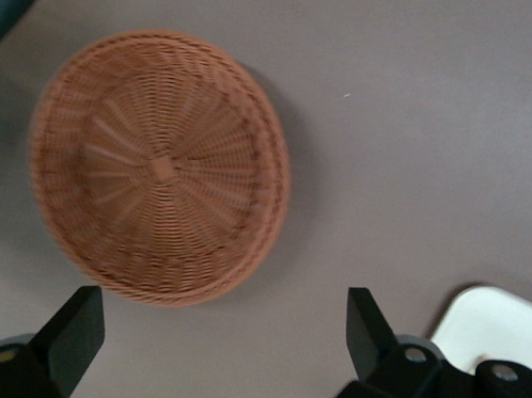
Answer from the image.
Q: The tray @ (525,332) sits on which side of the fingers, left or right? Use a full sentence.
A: To grasp the tray @ (525,332), the jaws have to slide right.
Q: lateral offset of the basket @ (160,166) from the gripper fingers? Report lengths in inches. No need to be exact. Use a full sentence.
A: I need to move sideways to line up with the basket @ (160,166), and the move is 4 inches left.
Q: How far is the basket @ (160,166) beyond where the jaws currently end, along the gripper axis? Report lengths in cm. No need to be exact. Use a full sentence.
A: To be level with the basket @ (160,166), the gripper must still advance 31 centimetres.
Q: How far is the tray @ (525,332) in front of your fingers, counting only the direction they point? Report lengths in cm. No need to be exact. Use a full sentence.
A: The gripper's remaining advance to be level with the tray @ (525,332) is 23 centimetres.
